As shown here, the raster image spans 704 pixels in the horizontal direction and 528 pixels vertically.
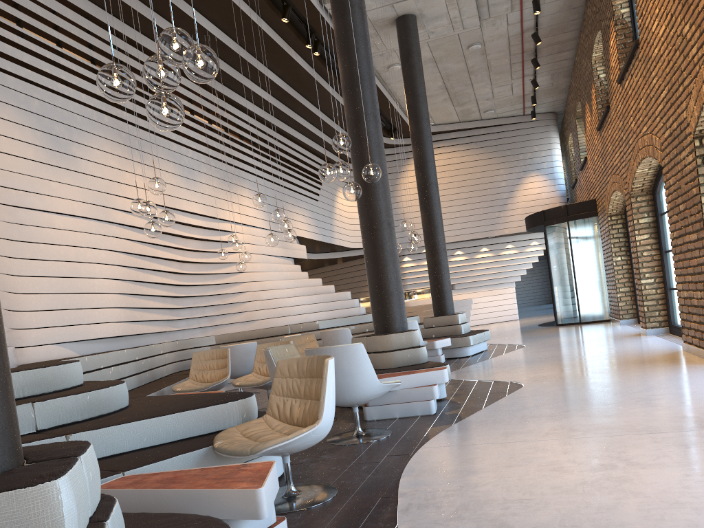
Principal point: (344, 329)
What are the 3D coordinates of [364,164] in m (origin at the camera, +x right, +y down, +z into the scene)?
(0.21, -1.76, 6.45)

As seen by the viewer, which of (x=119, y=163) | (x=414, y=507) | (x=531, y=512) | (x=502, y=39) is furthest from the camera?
(x=502, y=39)

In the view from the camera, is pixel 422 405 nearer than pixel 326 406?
No

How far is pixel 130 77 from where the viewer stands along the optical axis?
269 cm

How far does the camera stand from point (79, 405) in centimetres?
360

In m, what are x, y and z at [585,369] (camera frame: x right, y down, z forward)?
(2.69, 0.45, 6.79)

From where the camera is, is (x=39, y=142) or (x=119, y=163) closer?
(x=39, y=142)

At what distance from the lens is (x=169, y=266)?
9311 mm

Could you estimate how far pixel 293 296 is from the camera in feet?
39.4

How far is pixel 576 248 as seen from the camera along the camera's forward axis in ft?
45.5

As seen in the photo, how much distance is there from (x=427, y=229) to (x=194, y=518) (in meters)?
9.16

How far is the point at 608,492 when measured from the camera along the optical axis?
2.80 metres

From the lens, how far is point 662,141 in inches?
277

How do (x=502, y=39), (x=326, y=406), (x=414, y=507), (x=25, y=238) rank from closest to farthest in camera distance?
1. (x=414, y=507)
2. (x=326, y=406)
3. (x=25, y=238)
4. (x=502, y=39)

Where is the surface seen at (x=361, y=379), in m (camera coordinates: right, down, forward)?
(0.13, 0.38, 4.53)

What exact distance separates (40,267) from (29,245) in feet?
0.82

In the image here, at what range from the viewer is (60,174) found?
22.6 ft

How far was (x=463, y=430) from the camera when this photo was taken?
452cm

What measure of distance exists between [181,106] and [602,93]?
36.9ft

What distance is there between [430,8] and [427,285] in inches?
393

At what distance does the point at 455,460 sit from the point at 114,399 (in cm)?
217

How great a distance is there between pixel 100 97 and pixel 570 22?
934 cm

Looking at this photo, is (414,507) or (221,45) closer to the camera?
(414,507)
